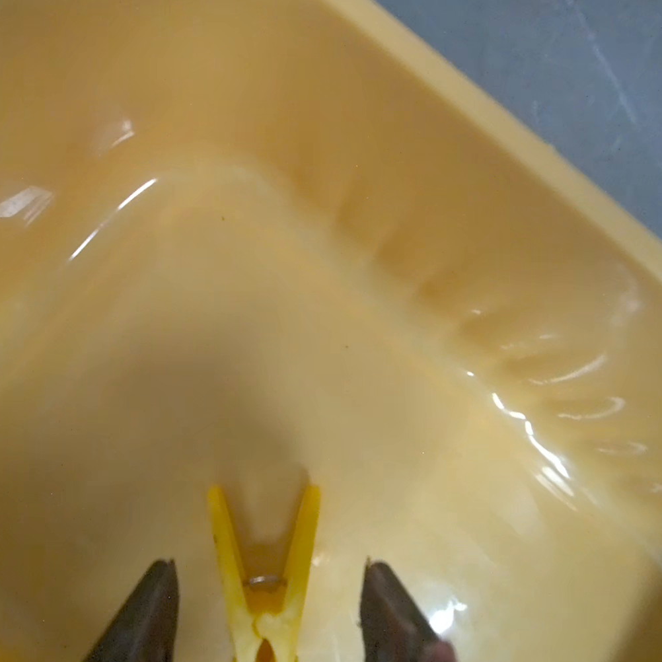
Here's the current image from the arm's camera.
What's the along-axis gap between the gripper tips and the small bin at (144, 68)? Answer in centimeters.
5.2 cm
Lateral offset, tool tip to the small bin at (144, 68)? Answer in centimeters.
3.1 cm to the left
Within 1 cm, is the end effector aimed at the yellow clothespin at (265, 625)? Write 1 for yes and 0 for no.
0
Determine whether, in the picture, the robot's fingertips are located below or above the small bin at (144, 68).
below
